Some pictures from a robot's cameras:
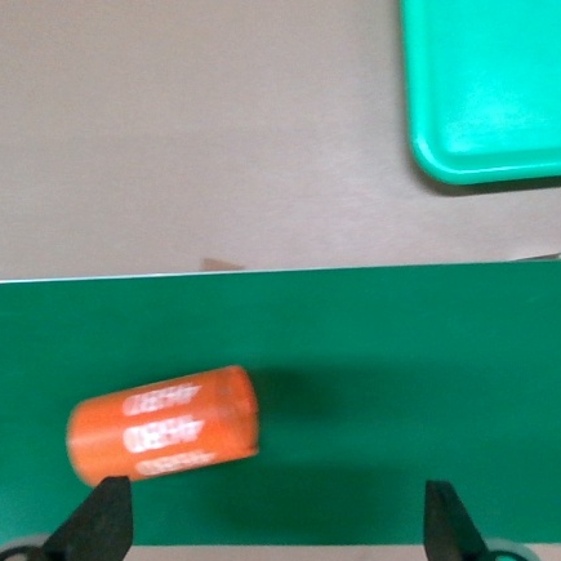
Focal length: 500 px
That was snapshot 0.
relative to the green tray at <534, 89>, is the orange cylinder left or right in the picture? left
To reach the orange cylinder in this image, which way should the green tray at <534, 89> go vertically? down
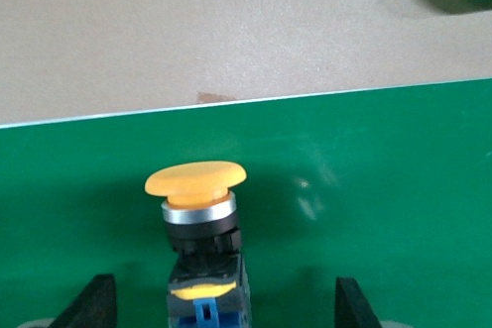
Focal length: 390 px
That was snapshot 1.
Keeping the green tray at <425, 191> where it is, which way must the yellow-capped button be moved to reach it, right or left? right
